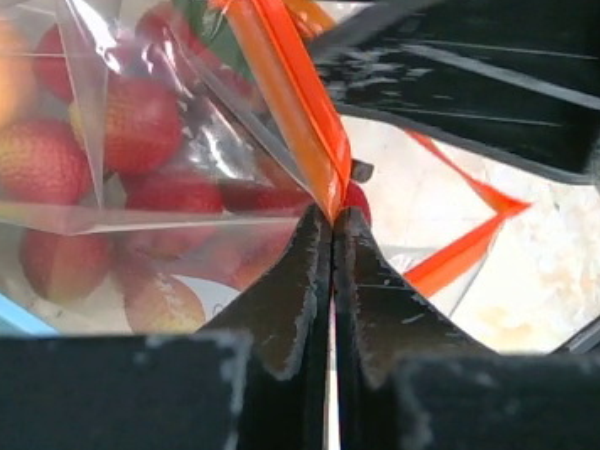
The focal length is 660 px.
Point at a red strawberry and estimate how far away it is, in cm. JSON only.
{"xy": [37, 162], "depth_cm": 24.3}
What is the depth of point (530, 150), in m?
0.156
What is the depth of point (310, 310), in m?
0.089
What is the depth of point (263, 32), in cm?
12.0
